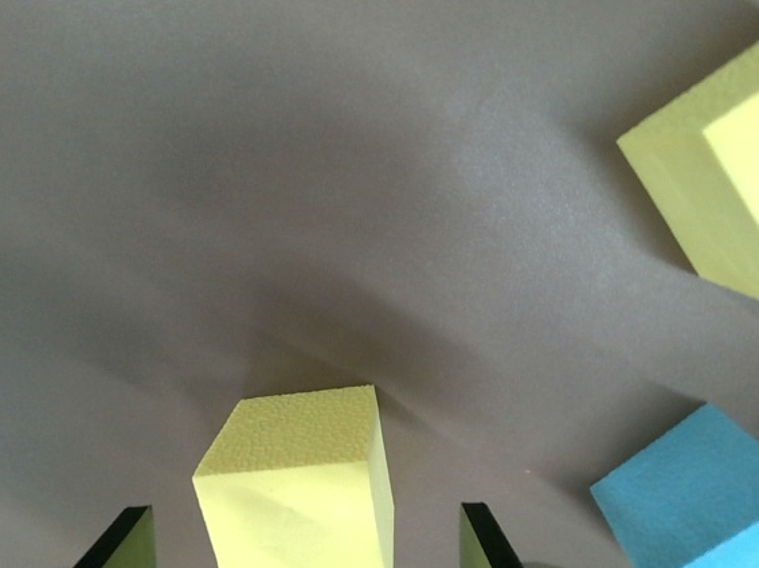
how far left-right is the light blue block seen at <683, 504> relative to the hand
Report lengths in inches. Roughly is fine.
Right by 5 inches
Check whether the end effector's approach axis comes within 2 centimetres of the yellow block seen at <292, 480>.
Yes
